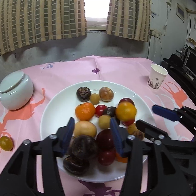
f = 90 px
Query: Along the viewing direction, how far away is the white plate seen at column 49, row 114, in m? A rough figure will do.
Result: 0.19 m
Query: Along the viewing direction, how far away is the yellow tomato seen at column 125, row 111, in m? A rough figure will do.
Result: 0.16 m
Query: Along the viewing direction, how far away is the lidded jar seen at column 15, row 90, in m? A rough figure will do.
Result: 0.18 m
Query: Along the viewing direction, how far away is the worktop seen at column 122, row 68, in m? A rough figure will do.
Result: 0.39 m
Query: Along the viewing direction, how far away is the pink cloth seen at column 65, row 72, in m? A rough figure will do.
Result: 0.34 m
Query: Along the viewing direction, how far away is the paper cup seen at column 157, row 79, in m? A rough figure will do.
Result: 0.27 m
